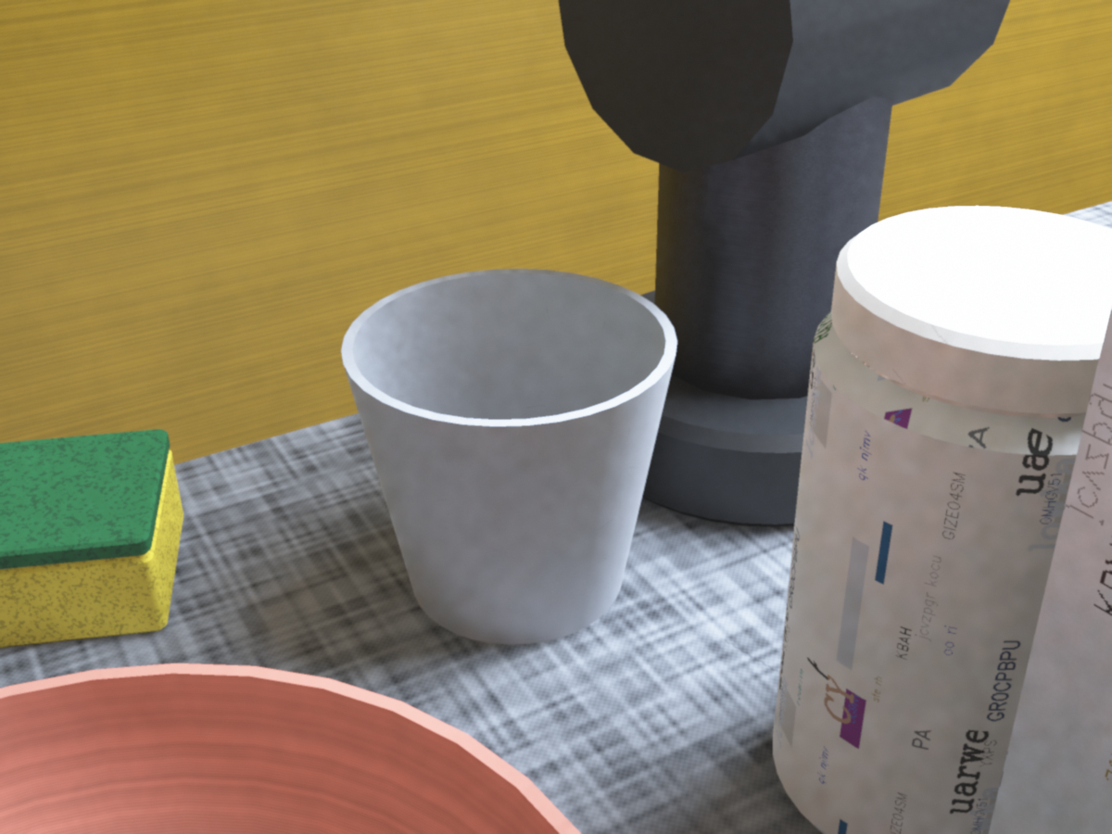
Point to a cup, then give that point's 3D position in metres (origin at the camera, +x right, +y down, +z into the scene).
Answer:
[511, 487], at (-0.011, 0.018, 0.334)

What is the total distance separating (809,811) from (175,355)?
473 mm

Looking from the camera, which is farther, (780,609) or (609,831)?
(780,609)

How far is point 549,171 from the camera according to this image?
0.75 meters

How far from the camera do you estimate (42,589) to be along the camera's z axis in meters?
0.37

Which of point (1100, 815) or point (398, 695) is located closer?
point (1100, 815)

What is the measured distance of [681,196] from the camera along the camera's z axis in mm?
404

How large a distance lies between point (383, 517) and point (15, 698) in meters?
0.18

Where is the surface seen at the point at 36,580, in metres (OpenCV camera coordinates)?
(-0.145, 0.046, 0.364)

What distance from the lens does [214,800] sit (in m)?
0.27

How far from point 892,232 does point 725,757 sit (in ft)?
0.47

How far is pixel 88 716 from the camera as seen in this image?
267 millimetres

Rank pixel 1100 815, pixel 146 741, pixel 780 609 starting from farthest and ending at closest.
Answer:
pixel 780 609, pixel 146 741, pixel 1100 815

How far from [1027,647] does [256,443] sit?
0.29m

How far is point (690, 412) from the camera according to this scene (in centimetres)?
41.6

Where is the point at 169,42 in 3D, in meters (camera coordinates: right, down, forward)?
(-0.181, -0.175, 0.612)

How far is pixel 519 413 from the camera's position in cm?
41.3

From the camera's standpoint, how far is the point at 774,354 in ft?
1.36
